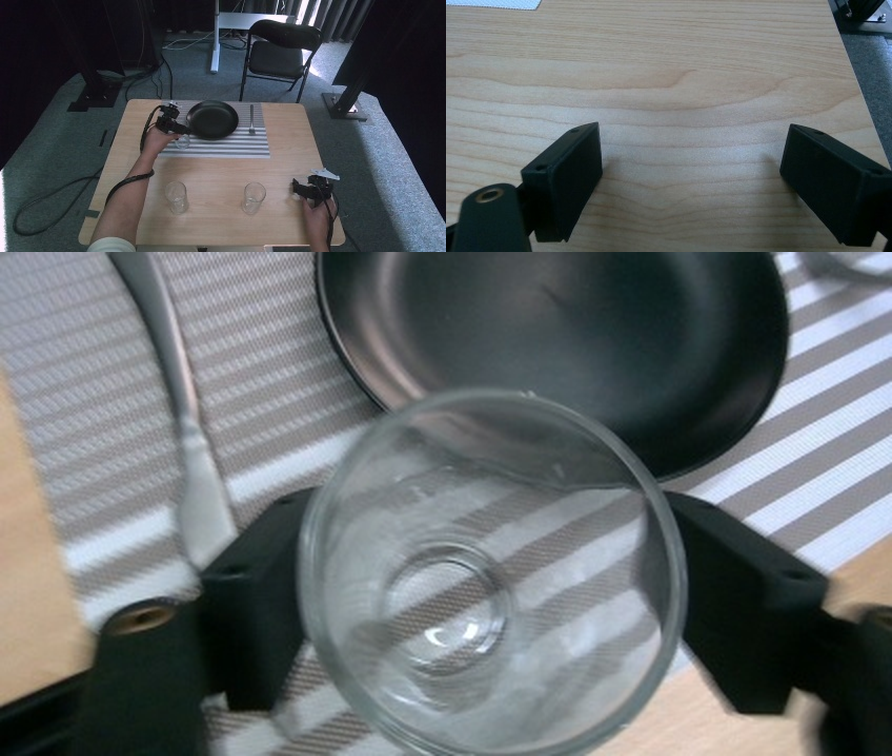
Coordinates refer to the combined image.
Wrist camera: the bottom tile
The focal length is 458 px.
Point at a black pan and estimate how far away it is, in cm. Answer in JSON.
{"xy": [566, 347], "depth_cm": 21.1}
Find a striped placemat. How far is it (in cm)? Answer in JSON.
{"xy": [94, 411], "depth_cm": 18.9}
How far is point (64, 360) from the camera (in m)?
0.20
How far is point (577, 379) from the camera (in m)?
0.21
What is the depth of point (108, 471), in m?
0.18
